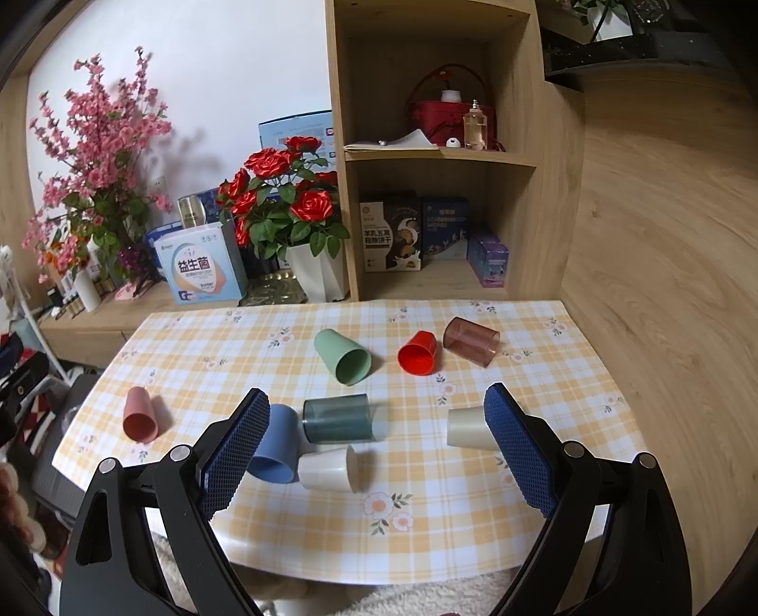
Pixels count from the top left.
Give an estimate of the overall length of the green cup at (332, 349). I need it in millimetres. About 120 millimetres.
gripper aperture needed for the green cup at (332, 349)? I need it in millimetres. Just about 63 millimetres.
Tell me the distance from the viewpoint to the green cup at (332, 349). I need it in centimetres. Depth: 49.4 centimetres.
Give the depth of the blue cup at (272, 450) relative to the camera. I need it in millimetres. 329 millimetres, roughly.
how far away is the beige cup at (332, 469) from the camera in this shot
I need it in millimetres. Estimated at 313 millimetres.
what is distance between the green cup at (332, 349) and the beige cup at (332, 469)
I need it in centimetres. Roughly 22.1 centimetres in a straight line.
